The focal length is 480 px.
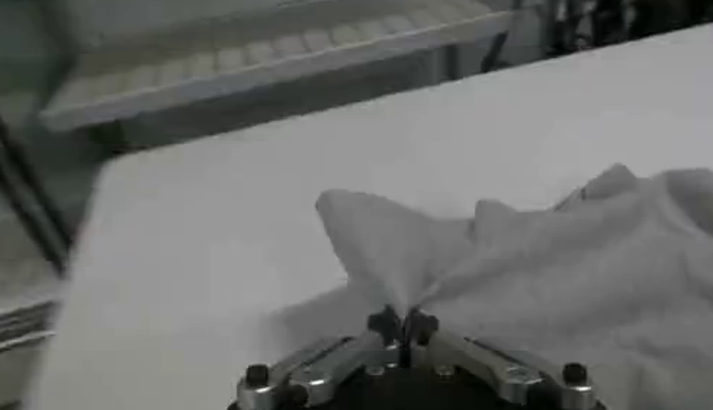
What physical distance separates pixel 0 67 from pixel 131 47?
0.256 meters

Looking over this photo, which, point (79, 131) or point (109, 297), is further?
point (79, 131)

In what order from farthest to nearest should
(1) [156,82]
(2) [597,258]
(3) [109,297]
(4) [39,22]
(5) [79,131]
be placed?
1. (5) [79,131]
2. (4) [39,22]
3. (1) [156,82]
4. (3) [109,297]
5. (2) [597,258]

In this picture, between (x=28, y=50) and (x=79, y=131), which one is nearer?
(x=28, y=50)

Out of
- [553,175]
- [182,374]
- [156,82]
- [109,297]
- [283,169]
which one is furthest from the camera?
[156,82]

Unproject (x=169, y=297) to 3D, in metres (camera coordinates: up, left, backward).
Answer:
(-0.069, 0.139, -0.360)

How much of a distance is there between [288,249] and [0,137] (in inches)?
23.90

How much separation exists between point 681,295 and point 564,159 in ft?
0.665

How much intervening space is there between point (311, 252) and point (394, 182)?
0.356ft

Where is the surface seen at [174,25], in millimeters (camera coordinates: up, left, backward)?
(427, 432, -1151)

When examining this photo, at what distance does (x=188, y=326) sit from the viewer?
13.22 inches

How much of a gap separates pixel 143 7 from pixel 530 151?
1017 millimetres

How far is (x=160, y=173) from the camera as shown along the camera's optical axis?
0.504 meters

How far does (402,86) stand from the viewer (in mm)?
1351

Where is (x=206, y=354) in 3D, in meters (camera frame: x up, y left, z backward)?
(-0.097, 0.097, -0.314)

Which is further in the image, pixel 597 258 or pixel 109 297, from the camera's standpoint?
pixel 109 297

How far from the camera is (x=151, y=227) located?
1.420ft

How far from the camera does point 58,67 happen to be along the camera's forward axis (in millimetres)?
1032

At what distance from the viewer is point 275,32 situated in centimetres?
104.7

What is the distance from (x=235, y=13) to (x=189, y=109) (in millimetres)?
265

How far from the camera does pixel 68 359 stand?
1.064 feet

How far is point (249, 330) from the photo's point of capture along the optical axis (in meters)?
0.325

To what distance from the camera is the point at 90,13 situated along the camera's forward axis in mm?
1092
